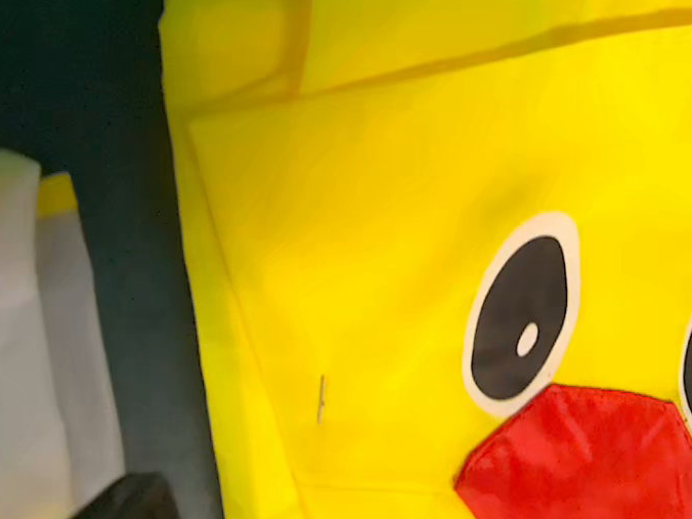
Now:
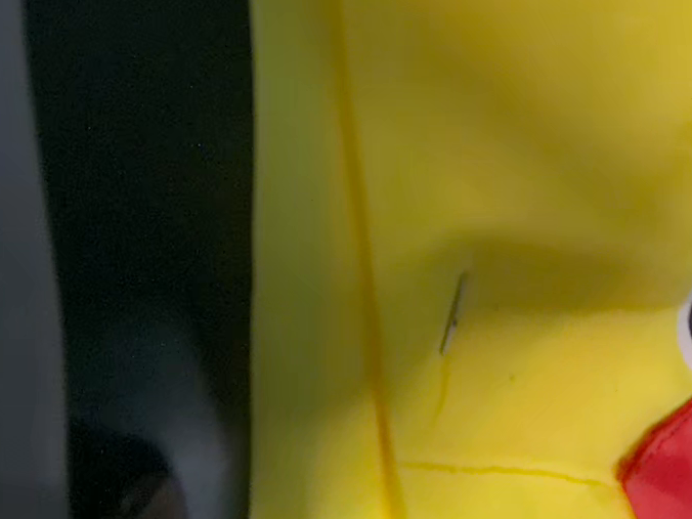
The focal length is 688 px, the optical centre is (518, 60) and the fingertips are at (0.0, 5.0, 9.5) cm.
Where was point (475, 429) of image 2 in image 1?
[347, 464]
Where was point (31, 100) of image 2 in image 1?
[108, 328]
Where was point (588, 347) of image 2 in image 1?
[408, 406]
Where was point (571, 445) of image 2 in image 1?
[415, 470]
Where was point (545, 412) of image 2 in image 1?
[391, 450]
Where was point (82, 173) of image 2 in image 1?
[132, 357]
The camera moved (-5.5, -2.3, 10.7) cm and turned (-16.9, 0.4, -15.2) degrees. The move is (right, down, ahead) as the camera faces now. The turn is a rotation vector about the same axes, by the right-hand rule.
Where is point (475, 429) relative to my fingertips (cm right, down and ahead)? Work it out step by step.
In image 1: (347, 464)
Lens distortion: small
Without the rotation = (347, 464) rotated by (16.9, -0.4, 15.2) degrees = (295, 177)
Parallax in y = 177 - 429 = -252 px
Pixels from centre = 177 - 60 = 117 px
Depth = (focal length · move down - pixels from centre · move ahead) / parallax = (688 · (-2.3) - 117 · 10.7) / (-252) = (-1582.4 - 1251.9) / (-252) = -2834.3 / (-252) = 11.2 cm
Right of the camera ≈ -0.7 cm
Down from the camera ≈ 5.6 cm
Offset = (right, down, depth) - fingertips = (-0.7, 5.6, 11.2) - (0.0, 5.0, 9.5) = (-0.7, 0.6, 1.7) cm
Between the fingers? maybe
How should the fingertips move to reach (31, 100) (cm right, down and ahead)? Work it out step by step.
In image 1: (108, 328)
Lens distortion: small, but non-square pixels can throw off triangulation
Estimated depth ≈ 7.5 cm
Right of the camera = (x - centre x) · depth / focal length = (31 - 518) · 7.5 / 688 = -5.3 cm
Down from the camera = (y - centre y) · depth / focal length = (100 - 60) · 7.5 / 688 = 0.4 cm
Offset = (right, down, depth) - fingertips = (-5.3, 0.4, 7.5) - (0.0, 5.0, 9.5) = (-5.3, -4.6, -2.0) cm
Between the fingers? no
